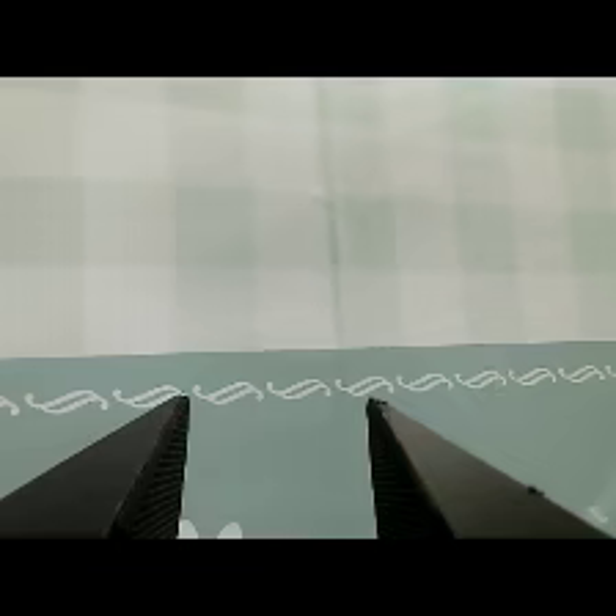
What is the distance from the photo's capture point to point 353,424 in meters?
0.32

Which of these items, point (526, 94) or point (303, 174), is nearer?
point (303, 174)

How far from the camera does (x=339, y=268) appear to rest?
32.9 cm

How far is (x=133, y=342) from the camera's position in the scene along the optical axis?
0.29 meters

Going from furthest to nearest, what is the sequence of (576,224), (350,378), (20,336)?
(576,224)
(350,378)
(20,336)

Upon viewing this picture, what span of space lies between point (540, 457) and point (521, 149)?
17.6 cm

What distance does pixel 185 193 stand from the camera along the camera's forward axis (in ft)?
1.00

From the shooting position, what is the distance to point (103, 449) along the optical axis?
9.3 centimetres

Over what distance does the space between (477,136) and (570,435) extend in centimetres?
17.6

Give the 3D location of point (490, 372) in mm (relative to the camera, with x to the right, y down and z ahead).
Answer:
(109, 29, 353)

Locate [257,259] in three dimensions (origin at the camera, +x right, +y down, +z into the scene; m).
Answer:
(-0.014, -0.028, 0.314)

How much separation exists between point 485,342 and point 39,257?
22.7 centimetres

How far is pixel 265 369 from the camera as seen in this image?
307 mm

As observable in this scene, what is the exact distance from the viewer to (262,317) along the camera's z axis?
12.22 inches

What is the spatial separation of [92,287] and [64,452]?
0.07 m

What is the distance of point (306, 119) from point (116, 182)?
10.3cm

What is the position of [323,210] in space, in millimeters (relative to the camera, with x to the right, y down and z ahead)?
(18, -54, 331)

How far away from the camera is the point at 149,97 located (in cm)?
30.8

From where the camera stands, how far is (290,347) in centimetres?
31.3

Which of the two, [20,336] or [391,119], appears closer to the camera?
[20,336]

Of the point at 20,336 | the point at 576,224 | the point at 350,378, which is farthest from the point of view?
the point at 576,224

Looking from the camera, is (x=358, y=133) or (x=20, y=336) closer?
(x=20, y=336)

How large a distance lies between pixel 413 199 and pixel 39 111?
0.19m
